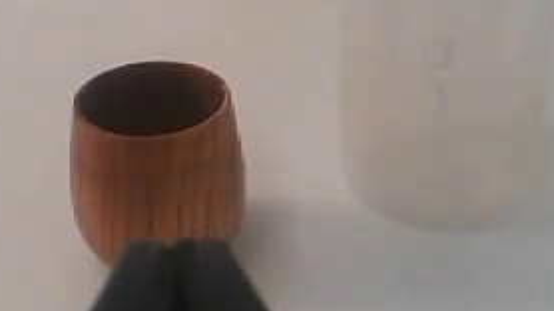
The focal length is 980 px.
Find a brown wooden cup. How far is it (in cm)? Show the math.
Location: (156, 160)
Edges: (71, 172), (240, 143)
Apparent size = √((240 - 71)² + (172 - 143)²) = 171 px
Actual size ≈ 6.8 cm
Distance from the camera = focal length · actual size / apparent size = 980 · 6.8 / 171 = 39.0 cm
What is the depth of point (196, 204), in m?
0.378
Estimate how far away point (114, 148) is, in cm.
37.0
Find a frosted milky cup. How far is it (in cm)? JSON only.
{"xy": [451, 48], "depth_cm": 39.0}
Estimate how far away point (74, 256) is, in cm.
43.9
